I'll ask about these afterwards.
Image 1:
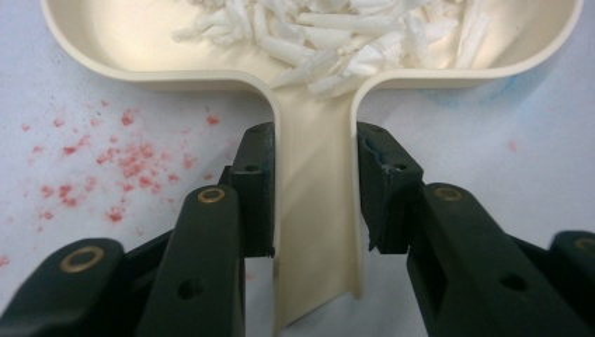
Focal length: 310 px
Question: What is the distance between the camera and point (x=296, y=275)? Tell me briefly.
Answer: The range from the camera to point (x=296, y=275) is 101 millimeters.

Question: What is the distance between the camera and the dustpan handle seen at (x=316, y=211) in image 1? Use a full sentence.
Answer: The dustpan handle seen at (x=316, y=211) in image 1 is at a depth of 102 millimeters.

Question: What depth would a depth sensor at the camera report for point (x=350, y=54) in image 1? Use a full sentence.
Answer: The distance from the camera to point (x=350, y=54) in image 1 is 104 millimeters.

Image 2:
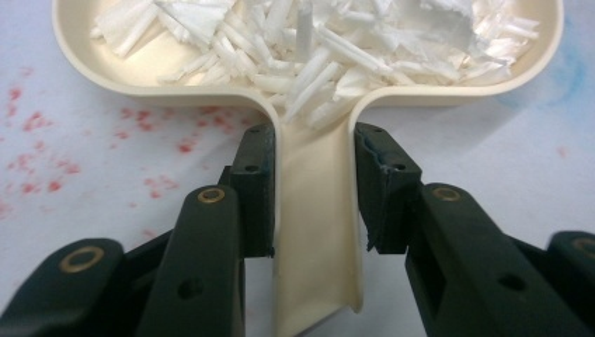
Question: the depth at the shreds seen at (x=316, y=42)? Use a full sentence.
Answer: The shreds seen at (x=316, y=42) are at a depth of 100 millimeters.

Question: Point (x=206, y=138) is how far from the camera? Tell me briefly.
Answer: The camera sees point (x=206, y=138) at a depth of 120 millimeters.

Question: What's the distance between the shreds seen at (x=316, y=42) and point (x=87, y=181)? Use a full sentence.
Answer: The actual distance between the shreds seen at (x=316, y=42) and point (x=87, y=181) is close to 101 millimeters.

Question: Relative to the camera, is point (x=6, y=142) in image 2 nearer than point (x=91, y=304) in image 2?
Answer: No

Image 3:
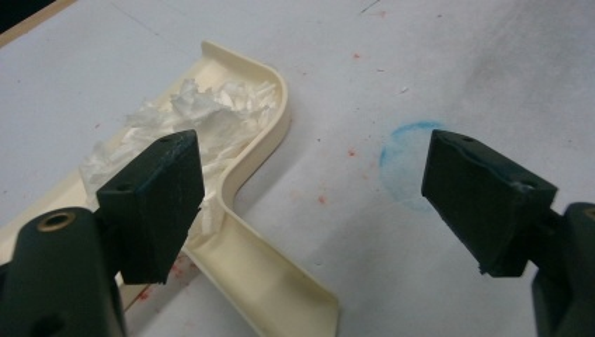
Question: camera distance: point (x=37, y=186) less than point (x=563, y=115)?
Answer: No

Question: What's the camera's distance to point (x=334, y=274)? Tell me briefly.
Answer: Point (x=334, y=274) is at a depth of 128 millimeters.

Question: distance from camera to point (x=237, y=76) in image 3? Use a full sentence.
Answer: From where the picture was taken, point (x=237, y=76) in image 3 is about 201 millimeters away.

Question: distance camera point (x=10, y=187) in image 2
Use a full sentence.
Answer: Point (x=10, y=187) in image 2 appears at a camera distance of 119 millimeters.

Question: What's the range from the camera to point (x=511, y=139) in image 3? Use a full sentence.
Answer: The camera sees point (x=511, y=139) in image 3 at a depth of 141 millimeters.

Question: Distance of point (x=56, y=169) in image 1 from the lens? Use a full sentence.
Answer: The distance from the camera to point (x=56, y=169) in image 1 comes out to 114 millimeters.

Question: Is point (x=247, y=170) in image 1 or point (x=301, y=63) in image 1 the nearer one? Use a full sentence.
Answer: In the comparison between point (x=247, y=170) in image 1 and point (x=301, y=63) in image 1, the closer to the camera is point (x=247, y=170) in image 1.

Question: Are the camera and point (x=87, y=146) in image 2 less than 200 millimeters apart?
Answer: Yes

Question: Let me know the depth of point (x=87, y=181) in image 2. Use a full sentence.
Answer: From where the picture was taken, point (x=87, y=181) in image 2 is about 118 millimeters away.

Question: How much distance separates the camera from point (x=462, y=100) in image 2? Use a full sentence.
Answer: The camera sees point (x=462, y=100) in image 2 at a depth of 101 millimeters.

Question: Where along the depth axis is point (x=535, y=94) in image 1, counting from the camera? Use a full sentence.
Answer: From the lens, point (x=535, y=94) in image 1 is about 115 millimeters away.

